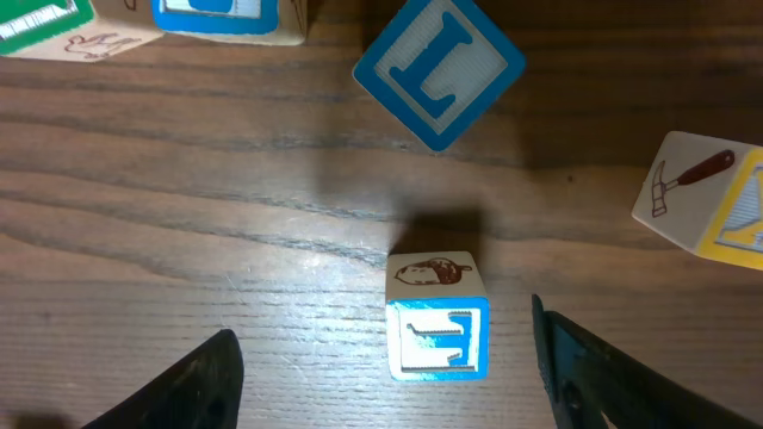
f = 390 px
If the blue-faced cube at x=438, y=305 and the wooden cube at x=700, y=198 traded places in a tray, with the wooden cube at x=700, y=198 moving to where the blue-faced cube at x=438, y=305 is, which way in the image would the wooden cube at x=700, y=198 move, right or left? left
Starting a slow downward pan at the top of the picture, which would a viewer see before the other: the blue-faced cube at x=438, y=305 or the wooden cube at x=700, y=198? the wooden cube
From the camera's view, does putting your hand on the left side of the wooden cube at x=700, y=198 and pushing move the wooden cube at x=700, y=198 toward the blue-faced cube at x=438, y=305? no
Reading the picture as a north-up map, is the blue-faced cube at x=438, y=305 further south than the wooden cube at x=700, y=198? yes
